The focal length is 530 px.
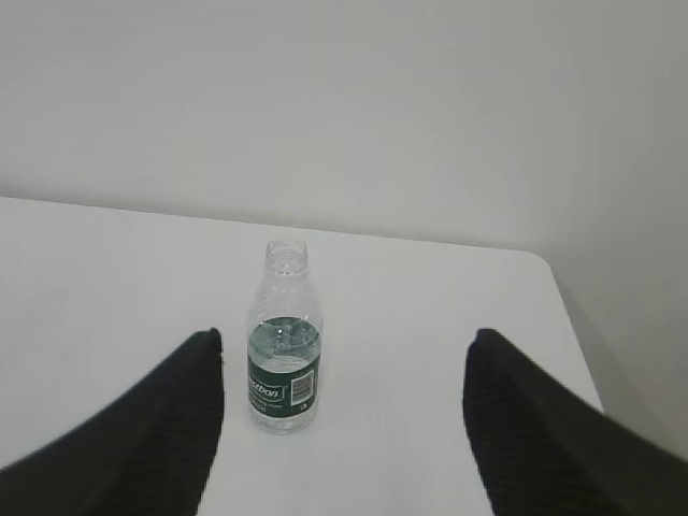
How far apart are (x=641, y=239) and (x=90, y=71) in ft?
2.287

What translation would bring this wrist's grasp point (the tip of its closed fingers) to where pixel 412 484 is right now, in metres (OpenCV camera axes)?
(0.053, 0.166, 0.293)

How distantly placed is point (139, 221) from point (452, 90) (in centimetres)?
42.4

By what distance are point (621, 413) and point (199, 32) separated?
2.767 ft

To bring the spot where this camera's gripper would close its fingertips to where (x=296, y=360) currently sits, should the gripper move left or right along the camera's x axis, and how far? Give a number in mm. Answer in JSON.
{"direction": "left", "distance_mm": 37}

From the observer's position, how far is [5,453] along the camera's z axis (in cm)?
41.1

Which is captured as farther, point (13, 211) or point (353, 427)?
point (13, 211)

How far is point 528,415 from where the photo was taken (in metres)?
0.082

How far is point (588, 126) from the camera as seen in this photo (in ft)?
1.939

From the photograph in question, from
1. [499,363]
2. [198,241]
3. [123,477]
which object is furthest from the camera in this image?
[198,241]

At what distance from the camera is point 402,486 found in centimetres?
41.3

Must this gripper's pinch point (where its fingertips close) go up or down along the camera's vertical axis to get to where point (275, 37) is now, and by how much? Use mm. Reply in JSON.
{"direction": "up", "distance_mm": 240}

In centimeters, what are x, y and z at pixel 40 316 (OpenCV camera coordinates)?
(-30.8, 7.8, 53.5)

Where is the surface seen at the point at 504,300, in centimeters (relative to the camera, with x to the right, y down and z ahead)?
(18.3, 7.1, 61.2)

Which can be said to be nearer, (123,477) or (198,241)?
(123,477)

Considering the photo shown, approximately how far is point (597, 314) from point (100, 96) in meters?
0.716

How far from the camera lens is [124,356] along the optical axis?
0.501 m

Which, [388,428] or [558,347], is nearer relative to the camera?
[388,428]

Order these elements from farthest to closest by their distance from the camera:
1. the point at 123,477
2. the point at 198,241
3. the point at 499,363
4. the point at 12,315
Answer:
the point at 198,241
the point at 12,315
the point at 499,363
the point at 123,477

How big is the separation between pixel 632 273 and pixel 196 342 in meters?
0.724

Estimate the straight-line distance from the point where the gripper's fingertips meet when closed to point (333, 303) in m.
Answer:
0.467

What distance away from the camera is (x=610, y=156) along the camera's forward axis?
61.1cm

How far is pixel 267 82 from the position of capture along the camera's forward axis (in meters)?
0.600

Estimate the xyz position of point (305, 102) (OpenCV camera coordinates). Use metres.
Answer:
(-0.047, -0.158, 0.611)

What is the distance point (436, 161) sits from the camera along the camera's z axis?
2.108ft

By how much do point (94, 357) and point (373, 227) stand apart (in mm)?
371

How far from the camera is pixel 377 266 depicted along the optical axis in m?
0.650
